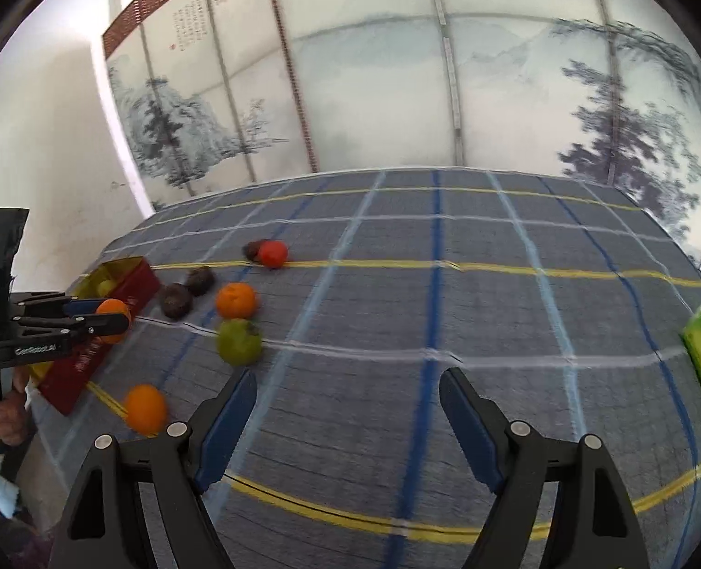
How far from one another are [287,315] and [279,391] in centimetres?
7.7

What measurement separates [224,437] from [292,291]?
197 mm

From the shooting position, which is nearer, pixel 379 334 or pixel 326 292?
pixel 379 334

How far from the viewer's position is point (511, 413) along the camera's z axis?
0.436ft

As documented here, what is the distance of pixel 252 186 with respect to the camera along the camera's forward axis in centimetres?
64.0

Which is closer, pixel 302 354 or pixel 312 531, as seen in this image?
pixel 312 531

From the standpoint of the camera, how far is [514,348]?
0.551ft

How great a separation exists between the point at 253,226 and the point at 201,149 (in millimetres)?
1200

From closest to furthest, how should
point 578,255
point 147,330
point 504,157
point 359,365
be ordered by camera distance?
point 359,365
point 578,255
point 147,330
point 504,157

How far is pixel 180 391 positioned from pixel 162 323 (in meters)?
0.11

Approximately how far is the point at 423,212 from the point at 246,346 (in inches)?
10.82

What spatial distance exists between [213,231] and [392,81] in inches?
26.19

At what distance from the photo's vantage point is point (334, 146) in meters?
0.87

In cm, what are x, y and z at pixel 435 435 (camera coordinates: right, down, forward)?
(4.7, 8.3, 13.5)

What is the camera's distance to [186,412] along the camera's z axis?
16.8cm

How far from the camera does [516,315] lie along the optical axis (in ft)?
0.63

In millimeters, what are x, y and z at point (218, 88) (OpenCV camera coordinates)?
(-613, -929, 983)

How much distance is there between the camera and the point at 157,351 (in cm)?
22.6

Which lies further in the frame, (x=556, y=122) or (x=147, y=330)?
(x=556, y=122)

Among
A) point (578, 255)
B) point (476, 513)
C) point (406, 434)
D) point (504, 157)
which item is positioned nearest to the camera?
point (476, 513)

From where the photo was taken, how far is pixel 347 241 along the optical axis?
12.73 inches

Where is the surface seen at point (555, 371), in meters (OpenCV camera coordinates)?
(0.137, 0.056, 0.145)

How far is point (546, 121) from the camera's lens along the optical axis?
21.24 inches
